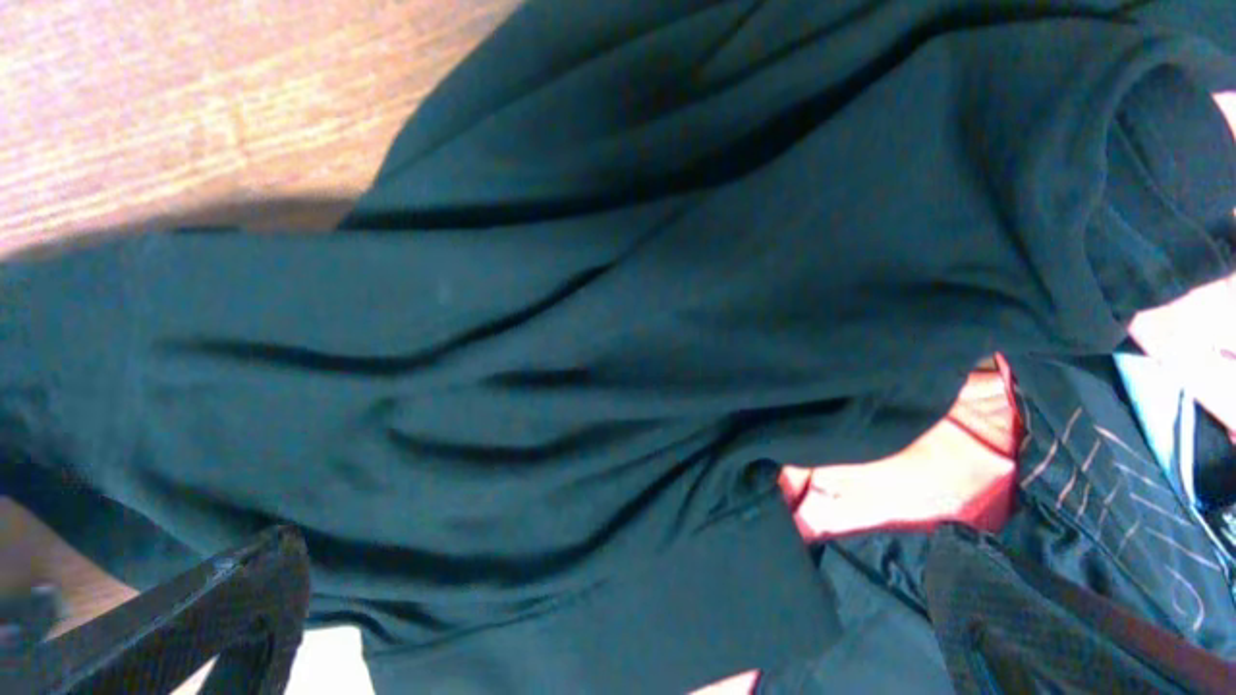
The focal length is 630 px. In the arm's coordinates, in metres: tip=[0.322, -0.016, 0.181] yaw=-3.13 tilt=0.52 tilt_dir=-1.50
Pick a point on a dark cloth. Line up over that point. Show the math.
Dark cloth: pixel (727, 211)
Spot straight below the gripper: (627, 459)
Offset right in the picture ≈ 0.043 m
Offset up in the picture ≈ 0.109 m
Picture right, in the arm's axes = (cos(yaw), sin(yaw)) = (cos(-3.13), sin(-3.13)) = (-1.000, -0.012)
Picture up, in the arm's axes = (-sin(yaw), cos(yaw)) = (0.012, -1.000)
Move = offset right × picture right + offset up × picture up = 0.043 × (-1.000, -0.012) + 0.109 × (0.012, -1.000) = (-0.042, -0.110) m
Target = tip + move = (0.322, -0.016) + (-0.042, -0.110) = (0.280, -0.126) m
Distance to move = √((-0.042)² + (-0.110)²) = 0.118 m
Already lined up (within 0.02 m)? 0.118 ≥ 0.02, so no
